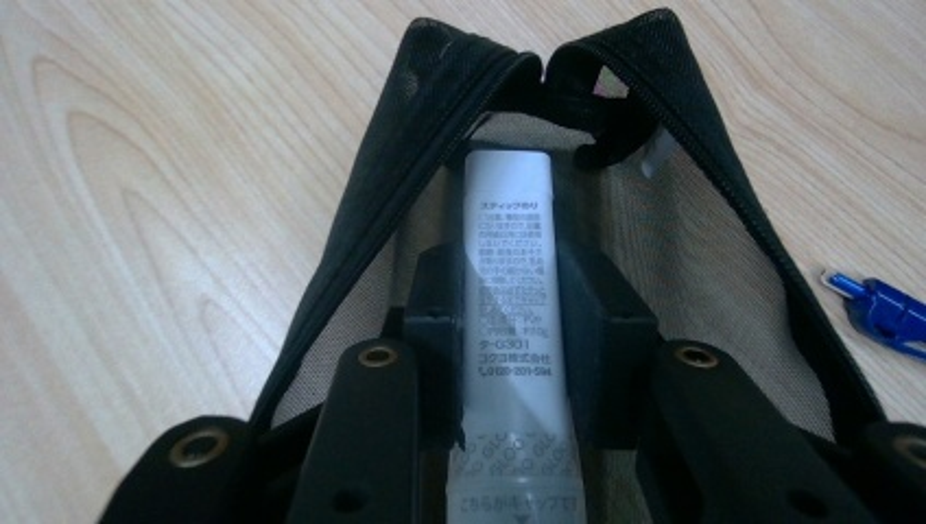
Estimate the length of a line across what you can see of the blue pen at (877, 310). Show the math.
Real size: about 1.6 cm
Opposite edges: (865, 335), (890, 286)
Size in pixels = sqrt((890 - 865)^2 + (335 - 286)^2) = 55 px
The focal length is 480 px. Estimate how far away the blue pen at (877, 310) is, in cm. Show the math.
Depth = focal length * real size / size in pixels = 480 * 1.6 / 55 = 14.0 cm
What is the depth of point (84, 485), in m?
0.139
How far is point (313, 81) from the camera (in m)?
0.171
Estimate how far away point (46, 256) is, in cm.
15.6
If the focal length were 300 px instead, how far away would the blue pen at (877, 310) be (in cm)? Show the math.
Depth = focal length * real size / size in pixels = 300 * 1.6 / 55 = 8.7 cm
